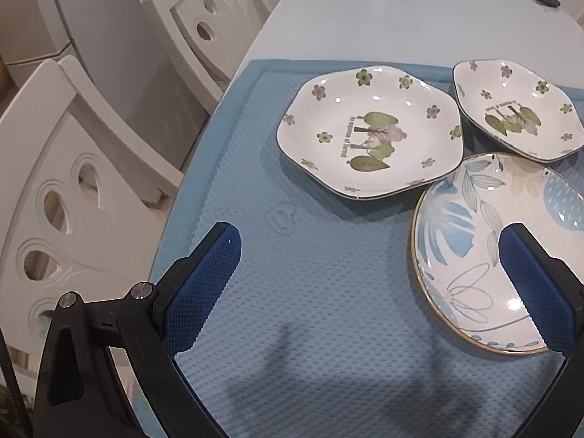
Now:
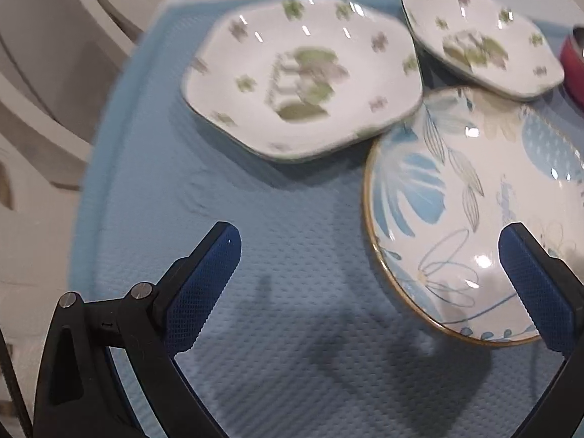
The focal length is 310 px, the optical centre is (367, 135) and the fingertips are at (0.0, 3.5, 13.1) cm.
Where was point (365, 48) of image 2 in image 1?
[421, 115]
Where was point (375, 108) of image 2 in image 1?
[425, 165]
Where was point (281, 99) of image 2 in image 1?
[352, 152]
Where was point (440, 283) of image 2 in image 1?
[462, 302]
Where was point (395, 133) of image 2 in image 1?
[439, 185]
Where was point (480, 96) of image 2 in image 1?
[510, 159]
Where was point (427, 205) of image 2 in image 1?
[458, 242]
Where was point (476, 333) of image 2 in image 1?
[485, 340]
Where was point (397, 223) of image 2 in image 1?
[434, 254]
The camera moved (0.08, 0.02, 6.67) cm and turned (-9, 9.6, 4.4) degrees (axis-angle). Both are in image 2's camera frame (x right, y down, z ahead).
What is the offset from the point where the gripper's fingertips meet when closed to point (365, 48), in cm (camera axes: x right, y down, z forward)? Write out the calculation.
Same point in image 1: (421, 115)
Lens distortion: too large to triangulate
Estimated depth ≈ 27.4 cm
Right of the camera ≈ -0.2 cm
Down from the camera ≈ -8.0 cm
From the fingertips = (right, down, depth) - fingertips = (-0.2, -8.0, 27.4) - (0.0, 3.5, 13.1) = (-0.2, -11.5, 14.3) cm
If I closed now, would that point be between the fingertips? no
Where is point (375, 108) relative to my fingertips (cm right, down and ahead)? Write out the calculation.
Same point in image 1: (425, 165)
Lens distortion: small
Without the rotation = (425, 165) rotated by (9, -9.6, -4.4) degrees = (373, 114)
Disparity in y = 114 - 108 = 6 px, too small to triangulate
Estimated depth ≈ 23.0 cm
Right of the camera = (x - centre x) · depth / focal length = (375 - 367) · 23.0 / 310 = 0.6 cm
Down from the camera = (y - centre y) · depth / focal length = (108 - 135) · 23.0 / 310 = -2.0 cm
From the fingertips = (right, down, depth) - fingertips = (0.6, -2.0, 23.0) - (0.0, 3.5, 13.1) = (0.6, -5.5, 9.9) cm
If I closed now, would that point be between the fingertips? no
